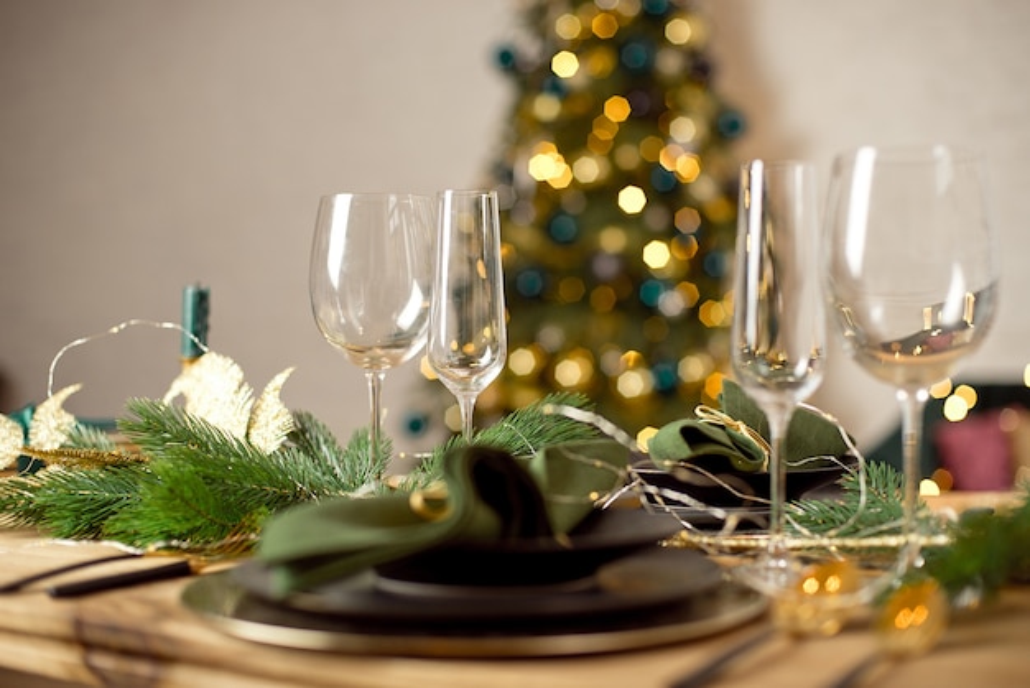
How much distance separates the camera from the folded napkin seen at (441, 512) in feet? Digits only. Answer: 3.9
Is the tall wine glass seen at (777, 318) less than 6.8 feet from the camera? Answer: yes
how far apart the fir sprig seen at (515, 435) and the gold rimmed plate seen at (479, 629)
I need it in feet. Digits only. Answer: 1.3
Quick check: how far is the folded napkin seen at (441, 512) from the tall wine glass seen at (777, 318) in feet? Digits only. Answer: 0.7
Is it the gold rimmed plate seen at (479, 629) or the surface at (477, 259) that's farther from the camera? Answer: surface at (477, 259)
How far does the fir sprig seen at (515, 435) lie from the point of view of this shot in feet? Digits only. Answer: 4.8
depth of the surface at (688, 445)
I need it in feet. Digits only. Answer: 4.7
